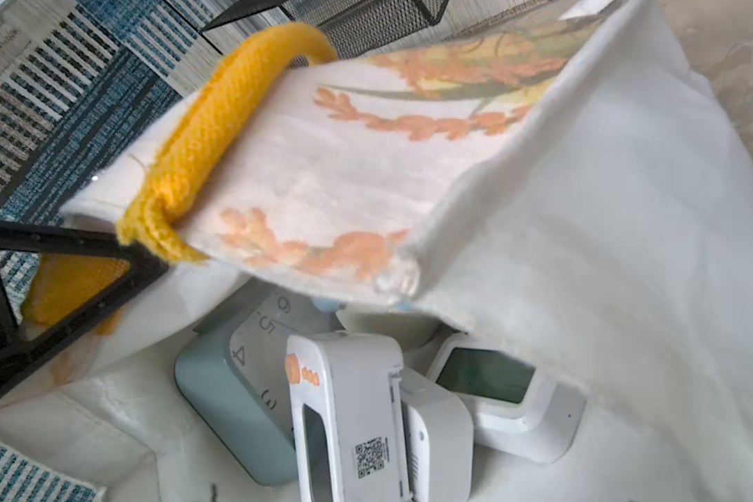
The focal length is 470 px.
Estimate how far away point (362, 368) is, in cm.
21.3
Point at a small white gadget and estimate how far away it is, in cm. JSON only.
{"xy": [525, 406], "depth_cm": 23.0}
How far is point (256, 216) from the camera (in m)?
0.130
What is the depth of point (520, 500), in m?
0.225
